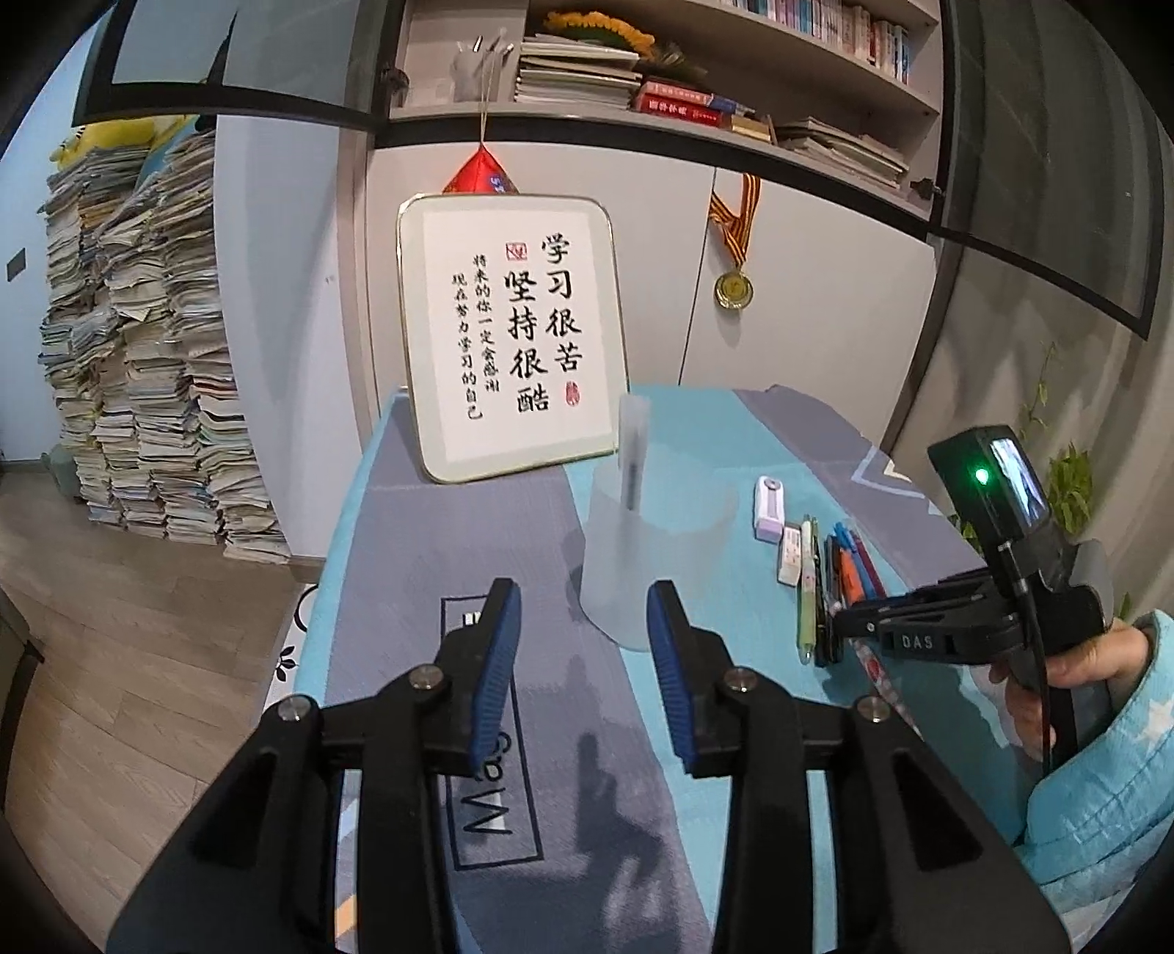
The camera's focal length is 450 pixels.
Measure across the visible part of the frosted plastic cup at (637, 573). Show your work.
Actual size ≈ 11.1 cm
Endpoints: (615, 641), (677, 453)
Apparent size = √((677 - 615)² + (641 - 453)²) = 198 px
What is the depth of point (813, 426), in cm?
52.2
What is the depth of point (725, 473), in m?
0.407
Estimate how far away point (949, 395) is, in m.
0.755
